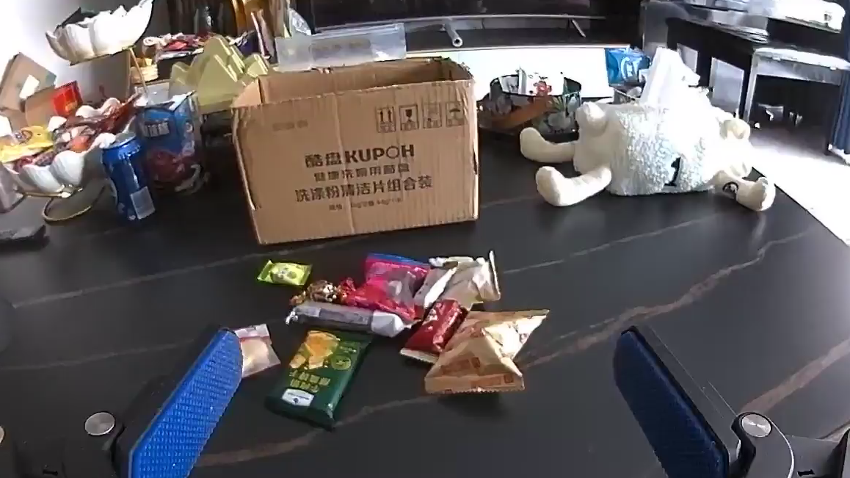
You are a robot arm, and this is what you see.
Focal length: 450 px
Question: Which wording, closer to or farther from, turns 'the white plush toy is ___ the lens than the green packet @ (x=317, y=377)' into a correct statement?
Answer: farther from

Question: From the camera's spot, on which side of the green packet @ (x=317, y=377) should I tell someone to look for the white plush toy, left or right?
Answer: right

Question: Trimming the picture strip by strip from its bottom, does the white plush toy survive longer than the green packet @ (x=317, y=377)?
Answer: yes

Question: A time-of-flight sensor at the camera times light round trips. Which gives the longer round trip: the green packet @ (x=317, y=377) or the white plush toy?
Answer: the white plush toy

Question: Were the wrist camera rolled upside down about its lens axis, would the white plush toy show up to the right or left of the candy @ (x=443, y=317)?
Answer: left

